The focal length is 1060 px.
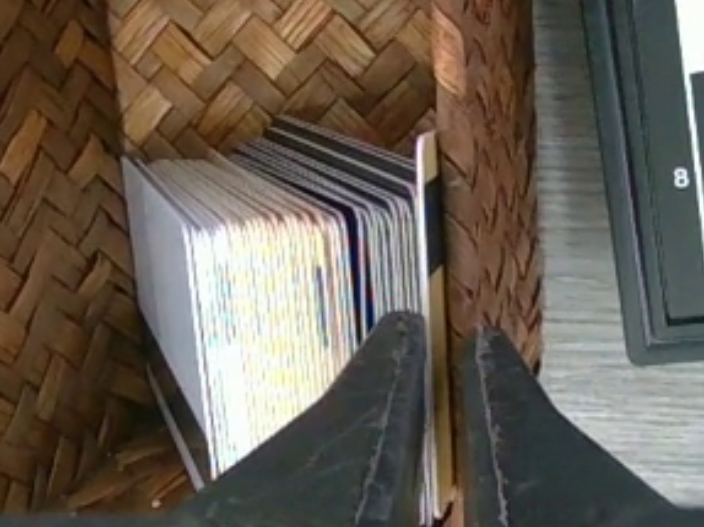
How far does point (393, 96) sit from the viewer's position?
21.9 cm

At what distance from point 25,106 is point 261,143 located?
1.83 inches

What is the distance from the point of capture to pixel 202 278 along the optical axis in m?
0.163

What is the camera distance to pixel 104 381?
0.774 feet

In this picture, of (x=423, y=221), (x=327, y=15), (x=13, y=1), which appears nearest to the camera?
(x=423, y=221)

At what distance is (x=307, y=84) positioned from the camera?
223 millimetres

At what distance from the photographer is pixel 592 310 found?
22.6 cm

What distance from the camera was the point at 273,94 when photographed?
22.6 cm

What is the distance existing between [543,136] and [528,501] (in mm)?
146

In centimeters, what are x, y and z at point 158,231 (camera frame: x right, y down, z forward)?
(-3.4, -0.6, 19.5)

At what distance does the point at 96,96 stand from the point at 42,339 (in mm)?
53

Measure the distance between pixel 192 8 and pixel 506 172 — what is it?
0.278 feet

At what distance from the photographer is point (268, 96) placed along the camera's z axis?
0.742 ft

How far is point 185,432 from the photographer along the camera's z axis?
19.8cm

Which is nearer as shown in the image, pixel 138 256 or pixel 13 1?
pixel 13 1

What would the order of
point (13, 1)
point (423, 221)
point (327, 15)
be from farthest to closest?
point (327, 15), point (13, 1), point (423, 221)

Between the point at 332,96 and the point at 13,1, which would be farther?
the point at 332,96

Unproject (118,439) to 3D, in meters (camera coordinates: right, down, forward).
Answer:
(-0.050, 0.038, 0.239)

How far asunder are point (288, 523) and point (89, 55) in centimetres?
16.7

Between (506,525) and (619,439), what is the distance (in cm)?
16.4

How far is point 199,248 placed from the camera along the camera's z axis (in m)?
0.162

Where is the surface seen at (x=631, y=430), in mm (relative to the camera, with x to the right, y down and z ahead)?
(62, 37, 231)
